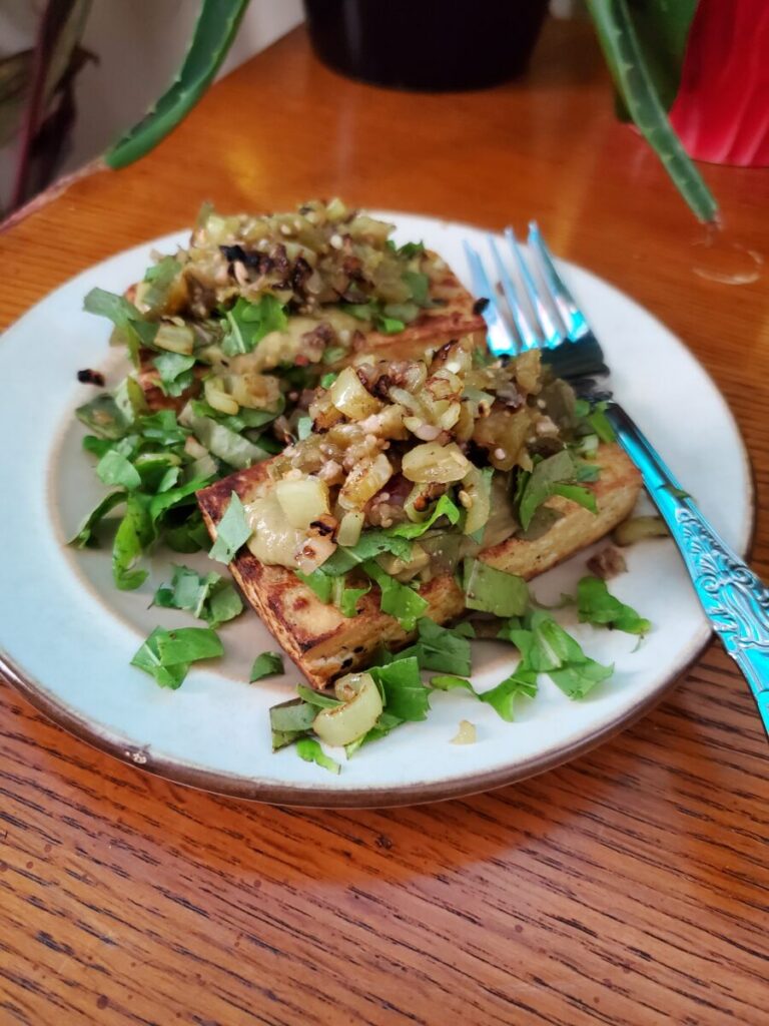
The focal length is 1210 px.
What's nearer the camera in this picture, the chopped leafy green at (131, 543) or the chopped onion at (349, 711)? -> The chopped onion is the nearer one.
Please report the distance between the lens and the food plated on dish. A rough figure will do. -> That's 12 inches.
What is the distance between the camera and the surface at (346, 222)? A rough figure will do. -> Its depth is about 16 inches.
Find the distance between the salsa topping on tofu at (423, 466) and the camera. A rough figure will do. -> Close to 12 inches.
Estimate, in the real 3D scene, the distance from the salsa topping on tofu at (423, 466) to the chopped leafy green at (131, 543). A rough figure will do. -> About 3 inches.
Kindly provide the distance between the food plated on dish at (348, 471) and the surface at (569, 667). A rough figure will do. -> Close to 3 inches.
